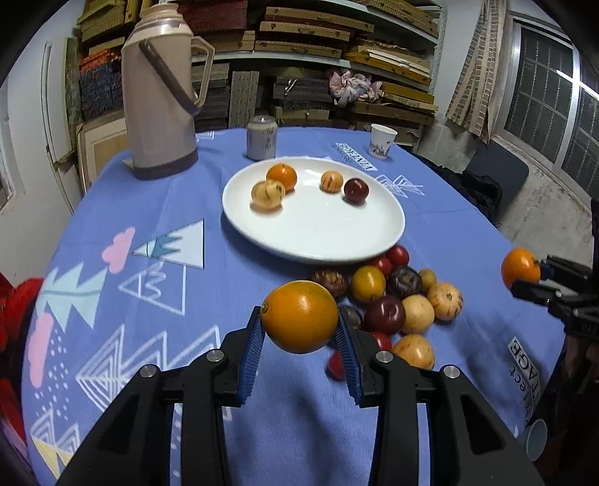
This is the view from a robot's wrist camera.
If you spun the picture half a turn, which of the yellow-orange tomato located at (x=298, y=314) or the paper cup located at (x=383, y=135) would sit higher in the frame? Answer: the yellow-orange tomato
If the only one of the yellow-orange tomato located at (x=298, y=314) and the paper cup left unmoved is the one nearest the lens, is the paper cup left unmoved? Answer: no
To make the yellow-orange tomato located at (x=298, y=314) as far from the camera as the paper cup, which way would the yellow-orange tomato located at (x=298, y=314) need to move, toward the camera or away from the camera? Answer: away from the camera
